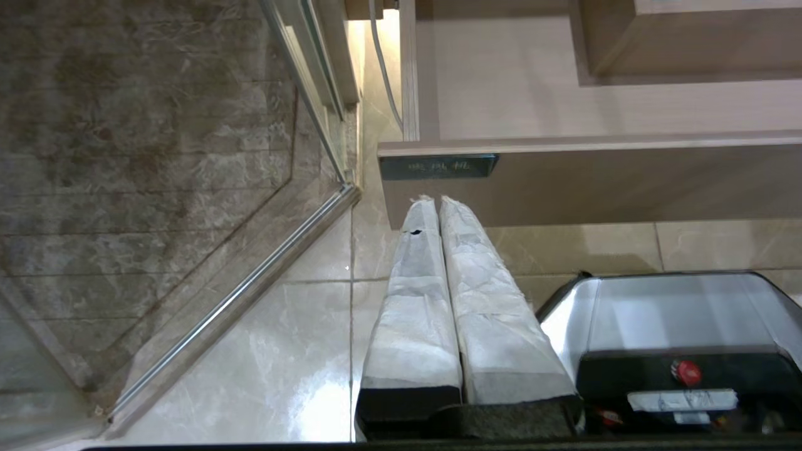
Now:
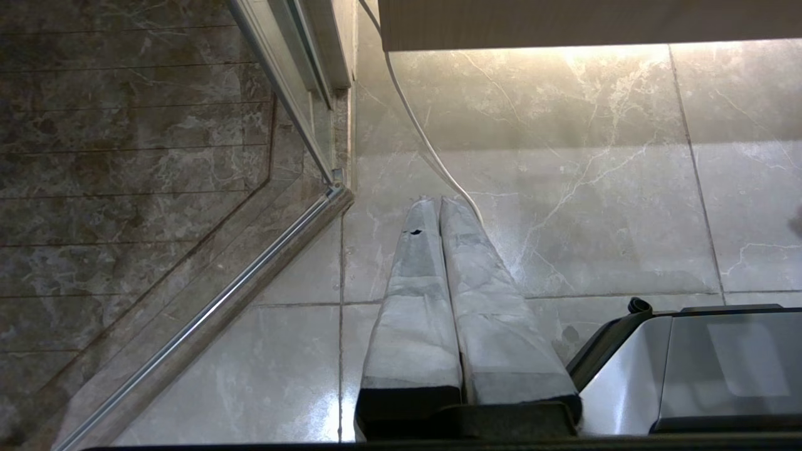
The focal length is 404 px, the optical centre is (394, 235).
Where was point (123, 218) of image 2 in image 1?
[170, 210]
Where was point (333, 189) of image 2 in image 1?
[345, 186]
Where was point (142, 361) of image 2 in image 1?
[191, 325]
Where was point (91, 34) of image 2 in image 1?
[139, 55]
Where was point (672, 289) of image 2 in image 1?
[623, 268]
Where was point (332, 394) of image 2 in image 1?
[344, 354]
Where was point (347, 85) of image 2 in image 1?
[356, 101]
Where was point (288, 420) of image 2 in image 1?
[309, 374]
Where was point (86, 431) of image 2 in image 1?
[148, 380]
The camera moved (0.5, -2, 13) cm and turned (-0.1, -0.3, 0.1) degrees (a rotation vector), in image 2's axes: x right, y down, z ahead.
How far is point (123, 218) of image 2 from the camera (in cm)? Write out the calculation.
In image 1: (170, 210)
Lens distortion: small
Without the rotation = (170, 210) rotated by (0.1, 0.3, -0.1) degrees = (173, 210)
Parallax in x = 173 - 123 = 50 px
Pixels from centre = 173 - 394 = -221 px
Depth = (focal length * move right - pixels from centre * move ahead) / parallax = (404 * 0.5 - (-221) * 13) / 50 = (202 - (-2873)) / 50 = 3075 / 50 = 61.5 cm
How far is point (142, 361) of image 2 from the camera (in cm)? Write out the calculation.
In image 1: (191, 325)
Lens distortion: small
Without the rotation = (191, 325) rotated by (0.1, 0.3, -0.1) degrees = (194, 324)
Parallax in x = 194 - 142 = 52 px
Pixels from centre = 194 - 394 = -200 px
Depth = (focal length * move right - pixels from centre * move ahead) / parallax = (404 * 0.5 - (-200) * 13) / 52 = (202 - (-2600)) / 52 = 2802 / 52 = 53.9 cm
